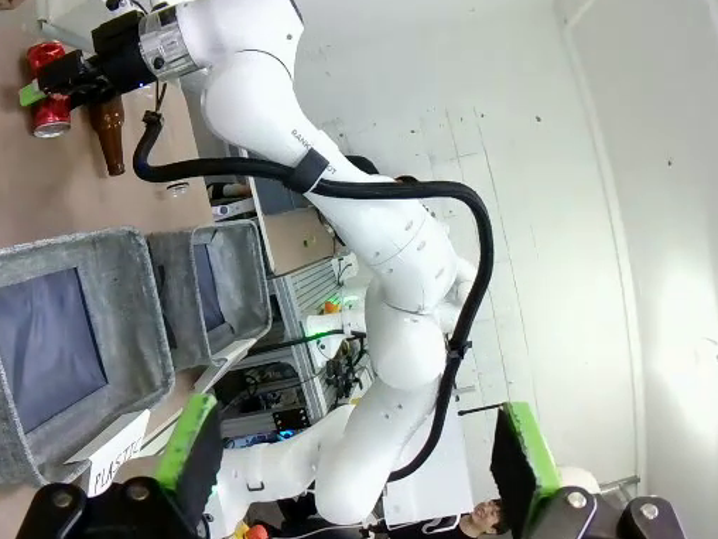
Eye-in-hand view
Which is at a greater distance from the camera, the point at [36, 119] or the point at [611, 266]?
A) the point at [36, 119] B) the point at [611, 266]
B
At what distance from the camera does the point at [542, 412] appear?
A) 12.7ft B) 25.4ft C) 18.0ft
A
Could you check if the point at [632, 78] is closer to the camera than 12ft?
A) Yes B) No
A
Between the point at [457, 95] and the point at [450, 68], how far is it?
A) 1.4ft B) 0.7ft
B
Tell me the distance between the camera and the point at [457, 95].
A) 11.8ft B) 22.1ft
A
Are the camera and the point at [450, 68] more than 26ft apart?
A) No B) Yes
A
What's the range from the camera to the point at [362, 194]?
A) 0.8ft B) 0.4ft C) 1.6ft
C
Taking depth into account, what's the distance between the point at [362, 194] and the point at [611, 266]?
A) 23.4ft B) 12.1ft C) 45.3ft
B
